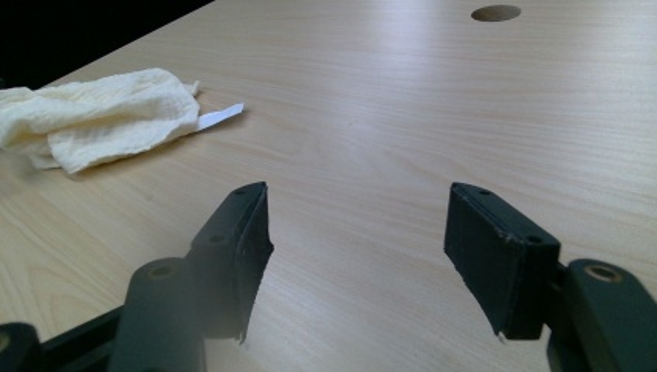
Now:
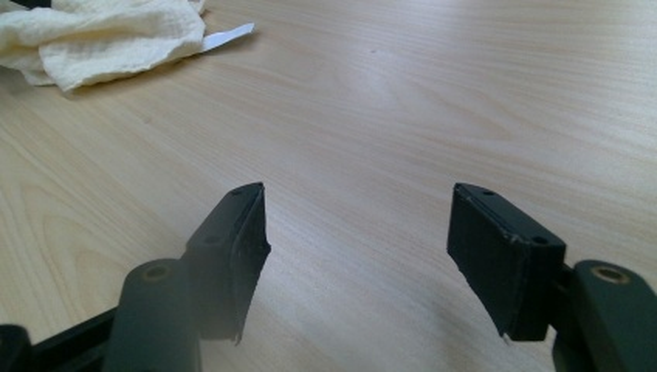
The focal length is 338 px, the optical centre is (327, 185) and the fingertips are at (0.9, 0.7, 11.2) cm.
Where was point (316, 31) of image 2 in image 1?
[299, 108]
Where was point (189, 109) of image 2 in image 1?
[187, 185]
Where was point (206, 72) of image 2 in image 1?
[202, 149]
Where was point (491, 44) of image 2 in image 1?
[452, 113]
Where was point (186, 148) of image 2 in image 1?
[186, 223]
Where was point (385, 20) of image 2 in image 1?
[358, 95]
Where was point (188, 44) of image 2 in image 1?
[184, 124]
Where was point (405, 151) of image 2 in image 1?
[382, 214]
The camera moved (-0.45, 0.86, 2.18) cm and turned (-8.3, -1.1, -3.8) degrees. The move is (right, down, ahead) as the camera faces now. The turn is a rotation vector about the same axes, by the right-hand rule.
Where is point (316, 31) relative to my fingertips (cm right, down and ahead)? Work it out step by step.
In image 1: (299, 108)
Lens distortion: small
With the camera's turn undone = (299, 108) rotated by (8.3, 1.1, 3.8) degrees = (311, 53)
Disparity in y = 53 − 31 = 22 px
Pixels from centre = 53 − 185 = -132 px
Depth = (focal length × move down − pixels from centre × move ahead) ÷ disparity = (338 × 0.86 − (-132) × 2.18) ÷ 22 = (290.68 − (-287.76)) ÷ 22 = 578.44 ÷ 22 = 26.3 cm
Right of the camera = (x − centre x) × depth ÷ focal length = (316 − 327) × 26.3 ÷ 338 = -0.9 cm
Down from the camera = (y − centre y) × depth ÷ focal length = (31 − 185) × 26.3 ÷ 338 = -12.0 cm
Offset = (right, down, depth) − fingertips = (-0.9, -12.0, 26.3) − (0.9, 0.7, 11.2) = (-1.8, -12.7, 15.1) cm
Between the fingers? no
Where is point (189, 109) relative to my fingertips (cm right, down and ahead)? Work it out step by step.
In image 1: (187, 185)
Lens distortion: small
With the camera's turn undone = (187, 185) rotated by (8.3, 1.1, 3.8) degrees = (195, 127)
Disparity in y = 127 − 109 = 18 px
Pixels from centre = 127 − 185 = -58 px
Depth = (focal length × move down − pixels from centre × move ahead) ÷ disparity = (338 × 0.86 − (-58) × 2.18) ÷ 18 = (290.68 − (-126.44)) ÷ 18 = 417.12 ÷ 18 = 23.2 cm
Right of the camera = (x − centre x) × depth ÷ focal length = (189 − 327) × 23.2 ÷ 338 = -9.5 cm
Down from the camera = (y − centre y) × depth ÷ focal length = (109 − 185) × 23.2 ÷ 338 = -5.2 cm
Offset = (right, down, depth) − fingertips = (-9.5, -5.2, 23.2) − (0.9, 0.7, 11.2) = (-10.4, -5.9, 12.0) cm
Between the fingers? no
